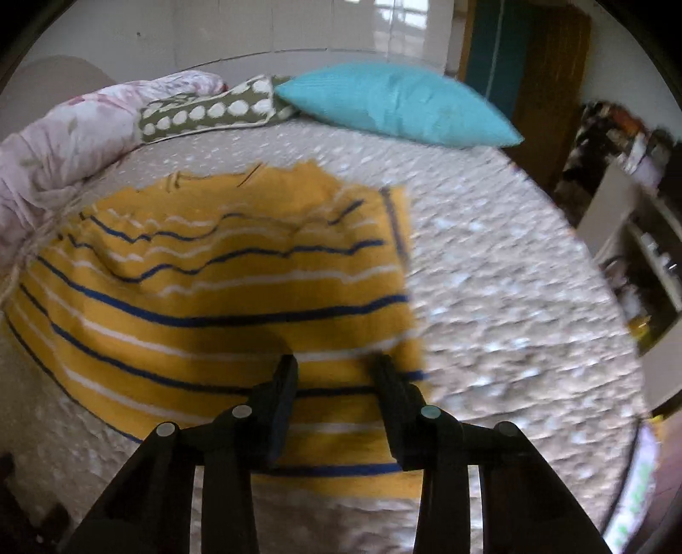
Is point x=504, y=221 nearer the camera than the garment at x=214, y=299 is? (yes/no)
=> No
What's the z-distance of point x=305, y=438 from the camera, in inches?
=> I'd estimate 4.0 in.
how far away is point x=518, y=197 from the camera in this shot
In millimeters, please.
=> 302 mm.
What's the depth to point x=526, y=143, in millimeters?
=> Point x=526, y=143 sits about 1767 mm away.
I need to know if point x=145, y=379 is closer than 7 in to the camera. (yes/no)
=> Yes
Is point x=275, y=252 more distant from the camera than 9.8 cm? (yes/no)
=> Yes
